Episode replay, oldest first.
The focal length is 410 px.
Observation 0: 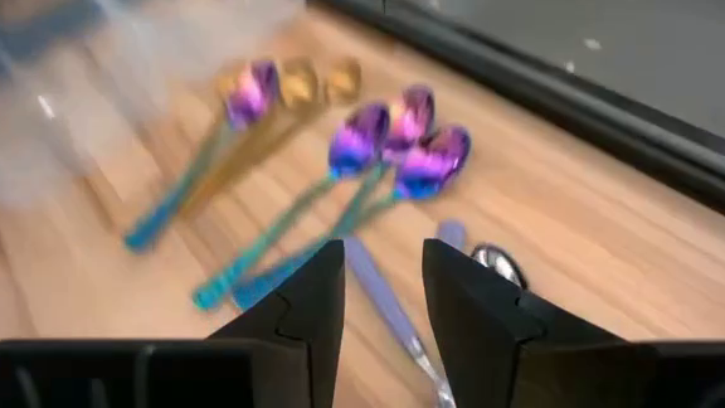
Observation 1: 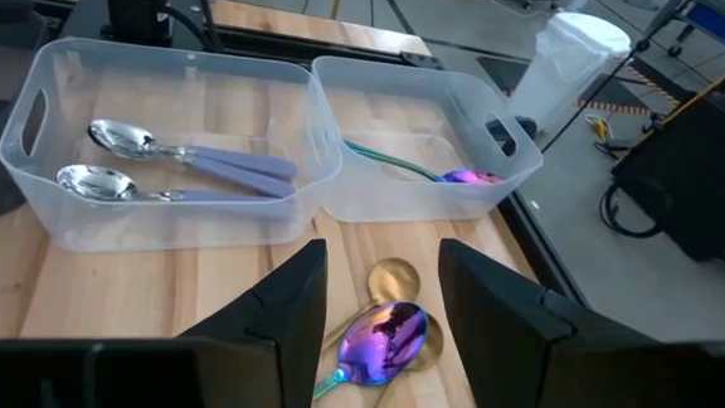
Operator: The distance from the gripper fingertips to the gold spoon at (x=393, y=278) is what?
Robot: 20.9 cm
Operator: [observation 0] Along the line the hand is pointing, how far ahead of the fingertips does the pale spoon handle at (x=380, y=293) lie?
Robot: 12.6 cm
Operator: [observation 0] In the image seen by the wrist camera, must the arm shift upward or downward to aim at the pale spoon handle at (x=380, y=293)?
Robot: Down
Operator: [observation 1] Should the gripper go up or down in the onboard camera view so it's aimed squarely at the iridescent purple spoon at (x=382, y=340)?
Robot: Down
